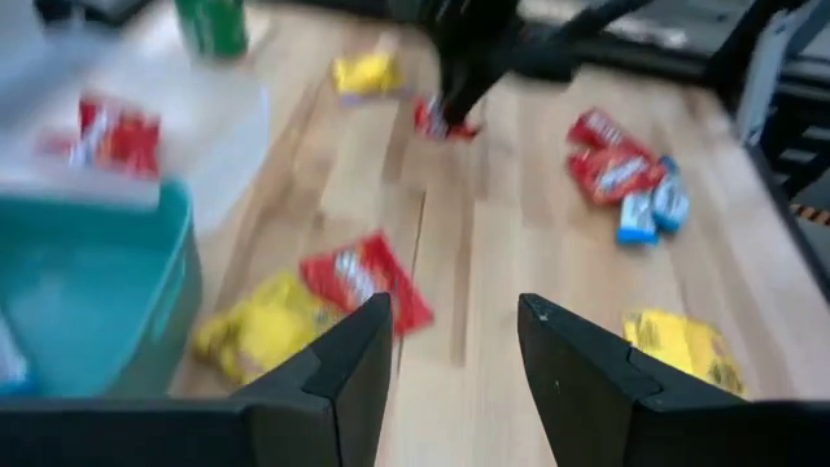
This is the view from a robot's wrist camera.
> Suppose the yellow packet at <676, 337> leans over sideways onto the red packet at <358, 271>. Which side of the yellow packet at <676, 337> should be propped, left or right, camera's view?
A. left
B. right
A
> Measuring horizontal pixel position from the image's left edge, is the yellow packet at <676, 337> nearer to that edge than the red packet at <358, 271>?
A. no
B. yes
A
